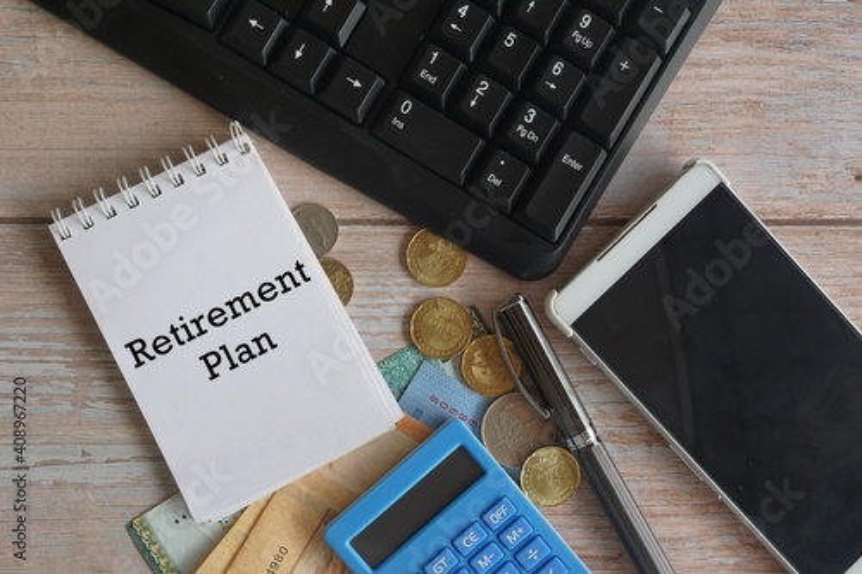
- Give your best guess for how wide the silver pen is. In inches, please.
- 0.4 in
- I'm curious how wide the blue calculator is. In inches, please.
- 2.0 in
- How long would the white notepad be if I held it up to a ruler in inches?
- 4.5 in
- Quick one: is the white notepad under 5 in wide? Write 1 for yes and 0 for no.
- 1
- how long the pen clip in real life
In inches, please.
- 1.6 in
